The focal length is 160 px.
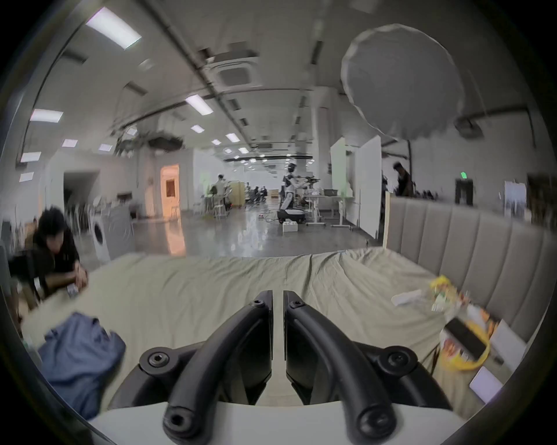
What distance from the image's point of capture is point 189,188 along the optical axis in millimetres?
6234

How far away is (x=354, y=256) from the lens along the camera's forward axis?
89.3 cm

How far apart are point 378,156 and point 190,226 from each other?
487.4 cm

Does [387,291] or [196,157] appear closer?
[387,291]

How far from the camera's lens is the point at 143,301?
1.545 ft

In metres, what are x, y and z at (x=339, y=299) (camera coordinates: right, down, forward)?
(0.223, 0.282, 0.537)

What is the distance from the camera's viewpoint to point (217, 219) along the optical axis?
17.248 ft

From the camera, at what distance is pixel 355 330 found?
382 mm

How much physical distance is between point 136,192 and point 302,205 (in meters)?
7.00

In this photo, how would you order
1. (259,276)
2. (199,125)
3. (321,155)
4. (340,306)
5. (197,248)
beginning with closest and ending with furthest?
(340,306), (259,276), (197,248), (321,155), (199,125)

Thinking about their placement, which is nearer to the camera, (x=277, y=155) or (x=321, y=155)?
(x=321, y=155)

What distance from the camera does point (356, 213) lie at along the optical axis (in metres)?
3.45

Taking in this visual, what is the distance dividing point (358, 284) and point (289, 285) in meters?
0.29

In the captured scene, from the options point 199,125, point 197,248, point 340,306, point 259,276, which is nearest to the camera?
point 340,306

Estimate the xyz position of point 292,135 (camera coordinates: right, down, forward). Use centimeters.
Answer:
(62.2, -402.1, 692.0)

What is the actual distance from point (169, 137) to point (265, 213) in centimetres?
507.9

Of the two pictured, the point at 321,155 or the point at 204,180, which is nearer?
the point at 321,155

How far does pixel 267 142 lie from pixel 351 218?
17.804 feet

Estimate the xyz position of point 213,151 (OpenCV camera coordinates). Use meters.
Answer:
(-3.121, -3.454, 7.069)

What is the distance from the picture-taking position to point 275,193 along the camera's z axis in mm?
7119

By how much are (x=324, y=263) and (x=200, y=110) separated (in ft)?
17.09

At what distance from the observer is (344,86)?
0.77m

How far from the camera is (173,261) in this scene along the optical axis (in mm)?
871
